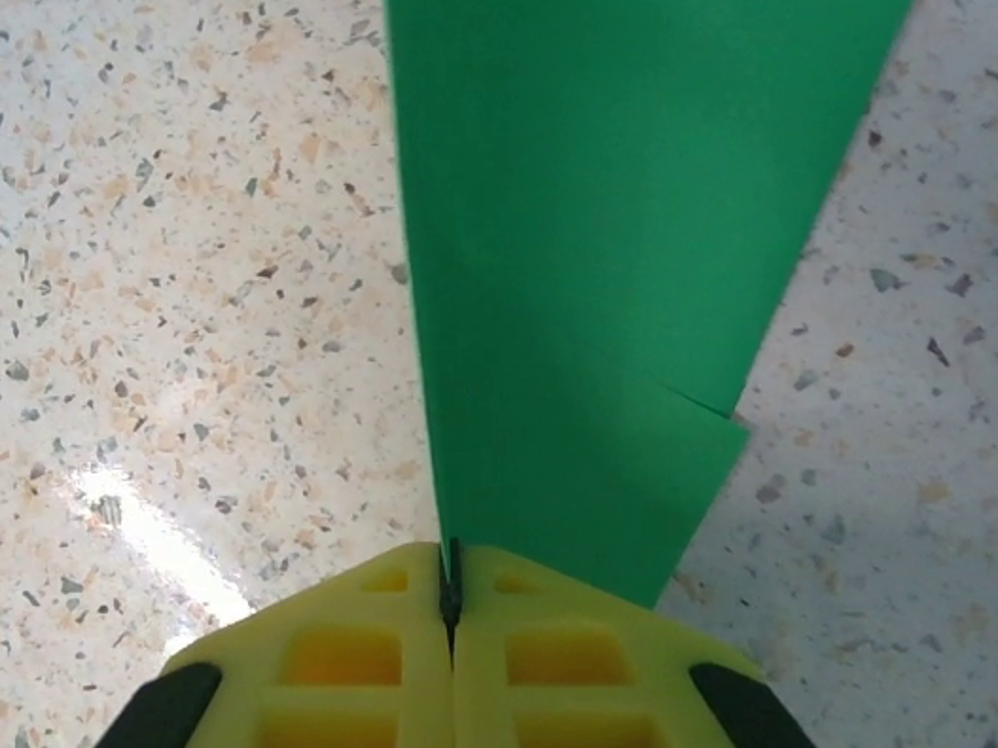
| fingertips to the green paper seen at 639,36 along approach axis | 6 centimeters. |
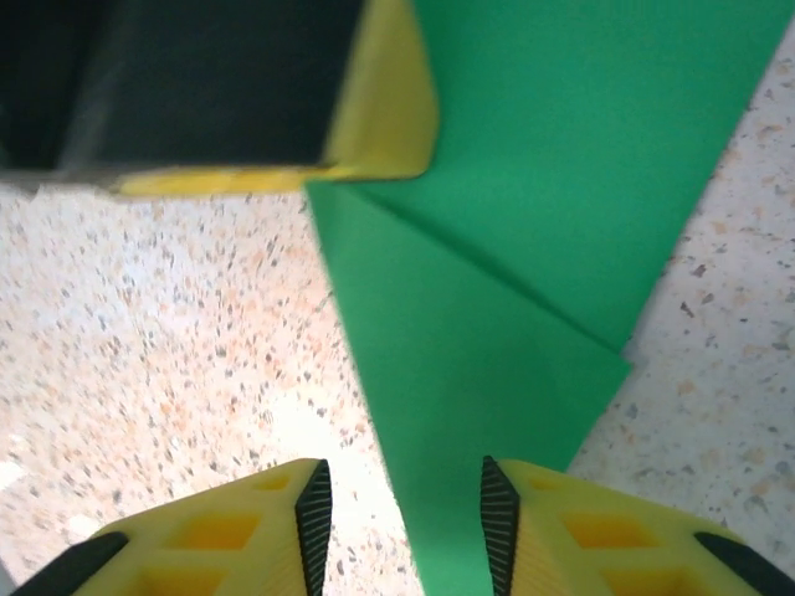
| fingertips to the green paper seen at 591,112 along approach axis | 7 centimeters. |
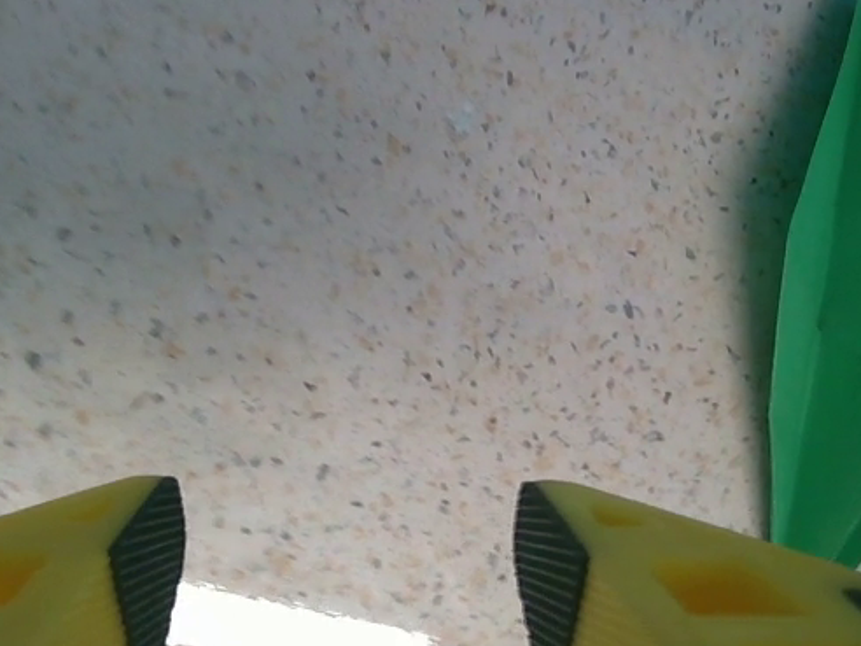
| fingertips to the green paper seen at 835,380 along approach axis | 10 centimeters. |
